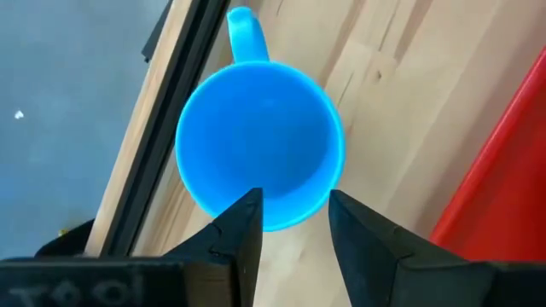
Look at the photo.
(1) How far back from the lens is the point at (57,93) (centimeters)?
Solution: 116.7 centimeters
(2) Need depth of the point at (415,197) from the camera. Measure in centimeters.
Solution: 22.4 centimeters
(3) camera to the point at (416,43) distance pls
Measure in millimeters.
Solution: 208 millimeters
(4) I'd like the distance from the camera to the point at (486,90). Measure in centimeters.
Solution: 20.6 centimeters
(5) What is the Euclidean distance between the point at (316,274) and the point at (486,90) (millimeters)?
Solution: 201 millimeters
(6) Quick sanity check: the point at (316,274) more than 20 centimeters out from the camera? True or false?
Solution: true
